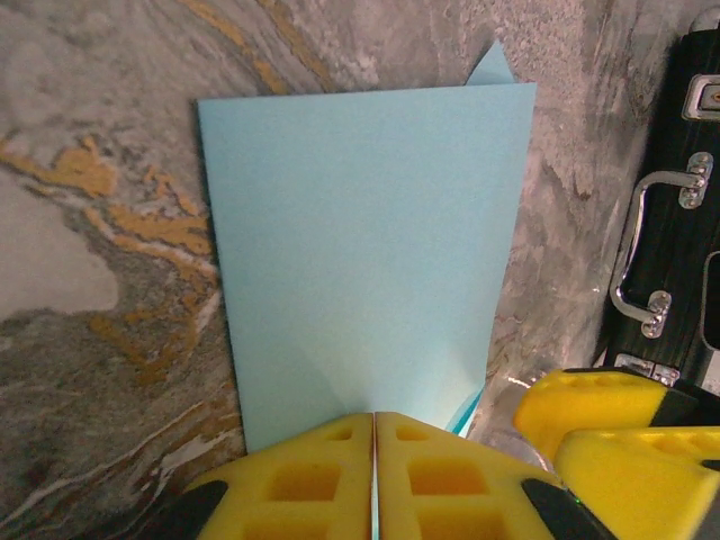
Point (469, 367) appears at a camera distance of 14cm.
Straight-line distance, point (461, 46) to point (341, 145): 4cm.
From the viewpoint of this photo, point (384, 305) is 9cm away.
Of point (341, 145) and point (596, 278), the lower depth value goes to point (341, 145).
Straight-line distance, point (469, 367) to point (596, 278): 18cm.
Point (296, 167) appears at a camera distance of 6cm.
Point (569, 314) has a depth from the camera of 24cm.
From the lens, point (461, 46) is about 9cm away.
